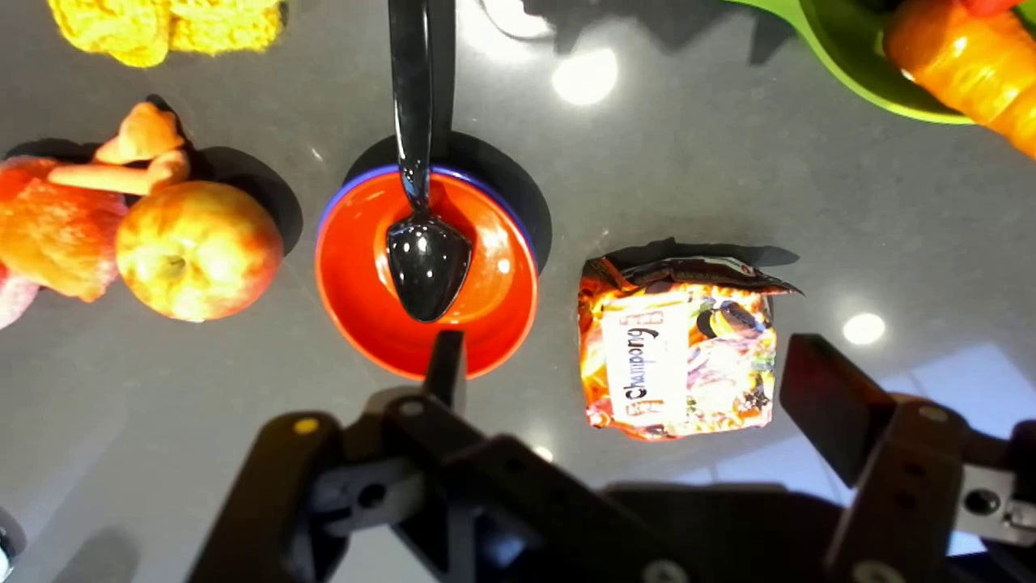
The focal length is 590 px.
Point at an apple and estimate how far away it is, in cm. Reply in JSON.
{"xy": [199, 245], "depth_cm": 33.3}
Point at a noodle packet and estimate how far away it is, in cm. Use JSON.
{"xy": [677, 337], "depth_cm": 38.4}
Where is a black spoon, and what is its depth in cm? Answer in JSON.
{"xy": [430, 249], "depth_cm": 36.7}
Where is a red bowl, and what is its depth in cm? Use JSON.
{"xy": [490, 312], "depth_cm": 40.4}
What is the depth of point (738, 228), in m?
0.39
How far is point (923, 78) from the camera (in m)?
0.24
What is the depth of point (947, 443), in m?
0.11
